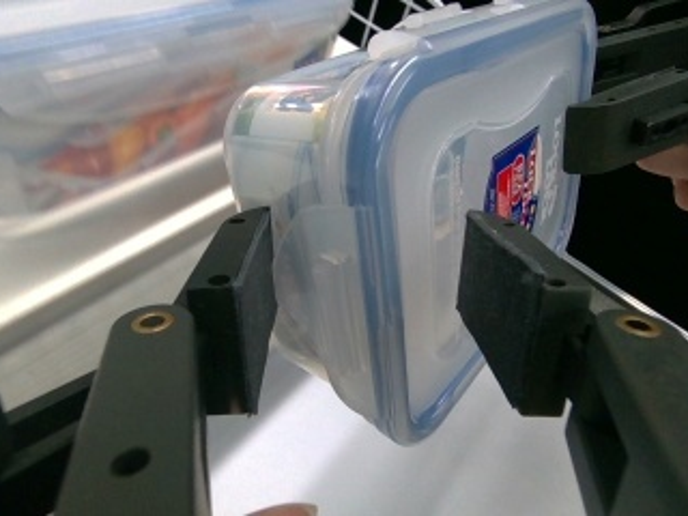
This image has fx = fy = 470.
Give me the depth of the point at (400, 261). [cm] 10.5
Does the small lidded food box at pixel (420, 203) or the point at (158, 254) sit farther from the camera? point at (158, 254)
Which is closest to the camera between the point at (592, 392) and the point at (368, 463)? point at (592, 392)
